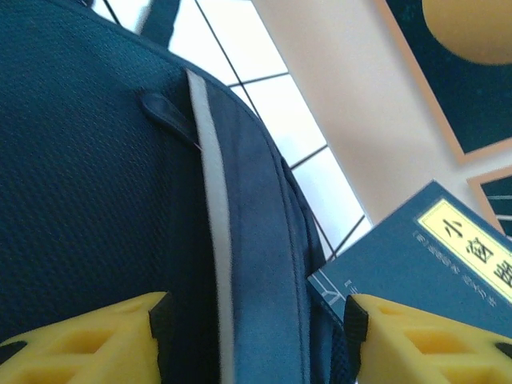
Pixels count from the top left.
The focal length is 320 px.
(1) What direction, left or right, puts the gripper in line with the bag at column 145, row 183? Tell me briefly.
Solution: Left, that's it.
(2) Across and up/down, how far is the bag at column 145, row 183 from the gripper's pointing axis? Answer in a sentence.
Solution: The gripper should go 0.043 meters left and 0.023 meters up.
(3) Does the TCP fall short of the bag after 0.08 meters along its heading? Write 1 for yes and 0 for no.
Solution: 0
